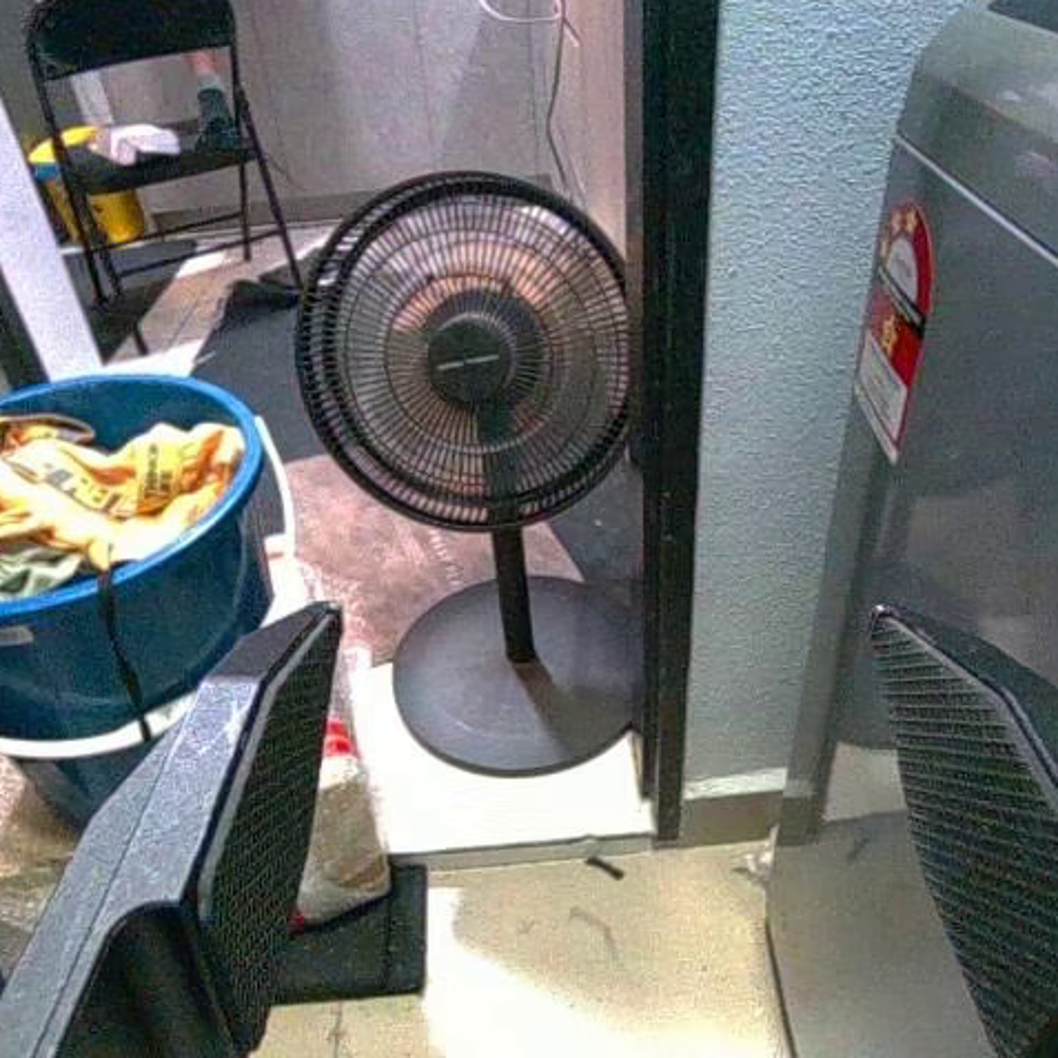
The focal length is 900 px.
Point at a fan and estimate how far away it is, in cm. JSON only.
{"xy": [460, 336], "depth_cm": 80.6}
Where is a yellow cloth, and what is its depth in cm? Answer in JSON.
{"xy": [12, 480], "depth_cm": 66.9}
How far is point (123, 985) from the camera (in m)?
0.066
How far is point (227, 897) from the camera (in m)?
0.074
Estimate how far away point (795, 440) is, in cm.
65.8
